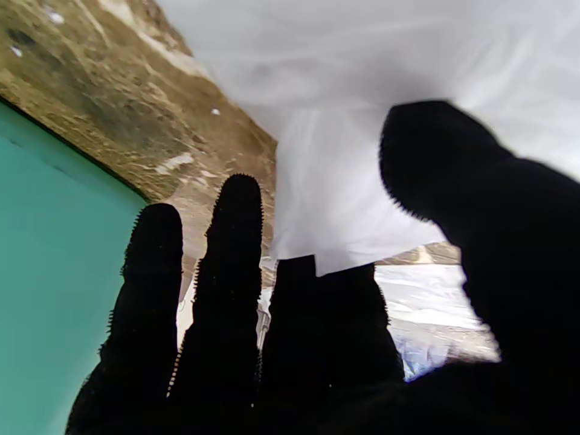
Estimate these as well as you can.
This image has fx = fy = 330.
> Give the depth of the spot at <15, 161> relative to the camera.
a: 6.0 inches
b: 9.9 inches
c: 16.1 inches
a
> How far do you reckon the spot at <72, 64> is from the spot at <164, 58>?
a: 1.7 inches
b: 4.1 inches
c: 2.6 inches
a
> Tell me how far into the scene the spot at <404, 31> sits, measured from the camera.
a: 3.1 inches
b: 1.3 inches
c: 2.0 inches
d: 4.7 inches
a
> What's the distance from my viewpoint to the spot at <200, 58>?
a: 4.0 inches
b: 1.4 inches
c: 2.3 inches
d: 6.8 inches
a
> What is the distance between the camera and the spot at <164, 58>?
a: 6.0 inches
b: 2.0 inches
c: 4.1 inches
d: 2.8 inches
c
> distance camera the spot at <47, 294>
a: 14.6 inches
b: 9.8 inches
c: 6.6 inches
c
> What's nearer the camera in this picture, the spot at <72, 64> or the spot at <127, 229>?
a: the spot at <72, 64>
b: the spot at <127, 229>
a
